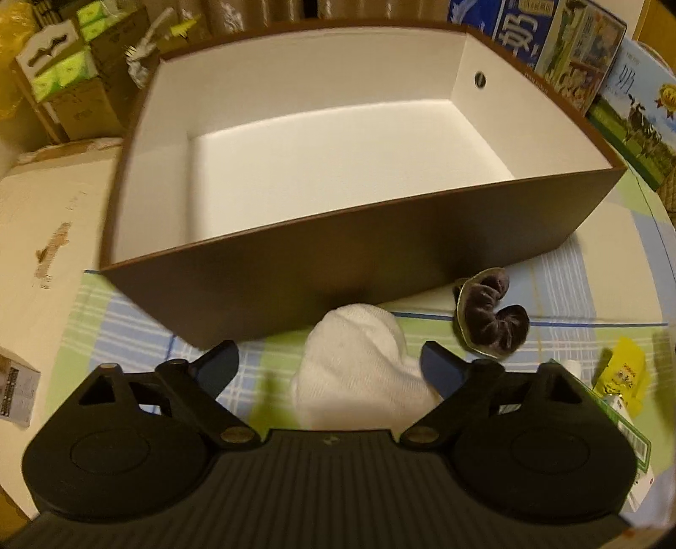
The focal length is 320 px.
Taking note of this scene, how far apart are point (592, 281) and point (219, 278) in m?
0.329

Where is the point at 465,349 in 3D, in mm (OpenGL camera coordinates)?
(99, -60, -213)

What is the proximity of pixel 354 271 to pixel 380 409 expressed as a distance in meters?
0.071

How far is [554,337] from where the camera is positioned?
0.211 metres

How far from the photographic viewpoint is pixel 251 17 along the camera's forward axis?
1.068 metres

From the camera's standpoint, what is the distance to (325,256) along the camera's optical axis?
0.461 feet

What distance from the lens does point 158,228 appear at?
0.598ft

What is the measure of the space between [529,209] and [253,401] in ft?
0.695

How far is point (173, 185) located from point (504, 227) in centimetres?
24.6

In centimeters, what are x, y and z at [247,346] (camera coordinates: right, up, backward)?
(-5.9, -5.6, -21.3)

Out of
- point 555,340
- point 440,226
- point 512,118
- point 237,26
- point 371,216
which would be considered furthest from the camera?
point 237,26

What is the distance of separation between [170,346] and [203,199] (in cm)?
13.8

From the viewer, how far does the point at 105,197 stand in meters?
0.653

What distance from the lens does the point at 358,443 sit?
59 mm

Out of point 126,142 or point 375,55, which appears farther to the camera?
point 375,55

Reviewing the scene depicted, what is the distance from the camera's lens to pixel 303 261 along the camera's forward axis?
13.9cm

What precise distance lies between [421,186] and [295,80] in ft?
0.566

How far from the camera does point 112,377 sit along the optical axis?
0.073 meters

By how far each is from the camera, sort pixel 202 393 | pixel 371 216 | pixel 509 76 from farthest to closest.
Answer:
1. pixel 509 76
2. pixel 371 216
3. pixel 202 393

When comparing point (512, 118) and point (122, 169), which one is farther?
point (512, 118)

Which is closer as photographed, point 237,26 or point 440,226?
point 440,226

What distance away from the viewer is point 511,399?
0.257 feet

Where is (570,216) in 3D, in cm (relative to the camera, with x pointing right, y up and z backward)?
(18.2, 3.9, -18.7)
